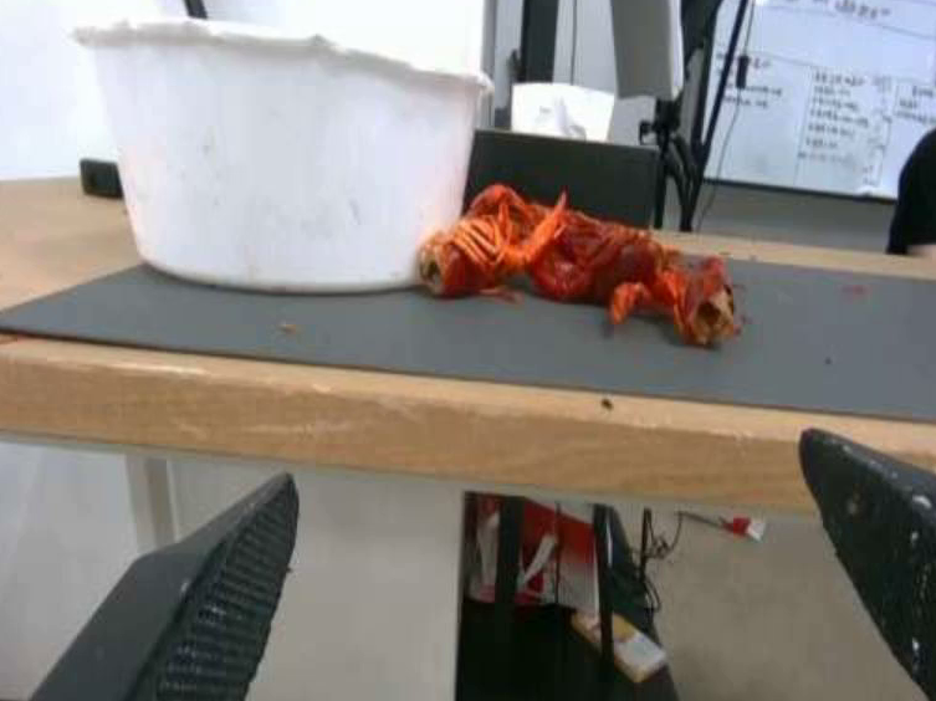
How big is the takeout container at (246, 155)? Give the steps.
Physical size ≈ 18.2 cm
Edges: (114, 140), (464, 181)
Size in the image = √((464 - 114)² + (181 - 140)²) = 352 px
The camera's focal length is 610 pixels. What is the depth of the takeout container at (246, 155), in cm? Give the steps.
Distance = focal length · physical size / size in the image = 610 · 18.2 / 352 = 31.5 cm
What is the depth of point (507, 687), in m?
1.18
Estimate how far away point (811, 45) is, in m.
2.40
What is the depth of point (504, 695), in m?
1.17
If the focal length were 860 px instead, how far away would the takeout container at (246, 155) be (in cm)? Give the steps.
Distance = focal length · physical size / size in the image = 860 · 18.2 / 352 = 44.5 cm
